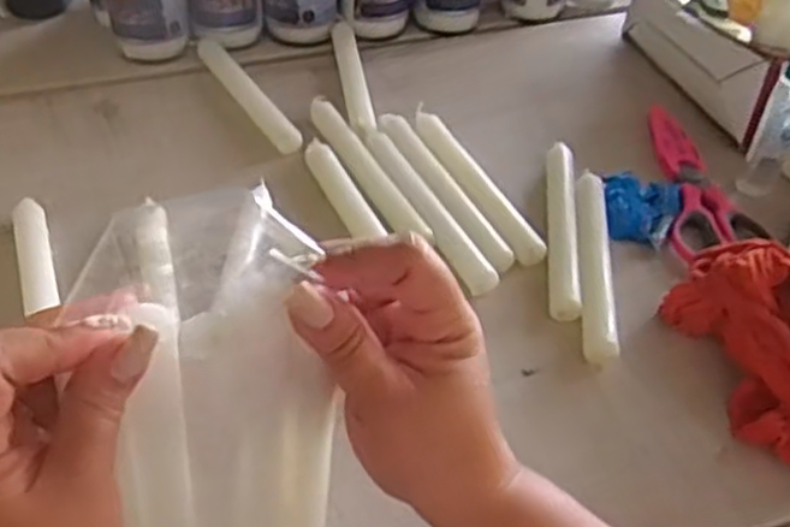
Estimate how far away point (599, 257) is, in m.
0.627
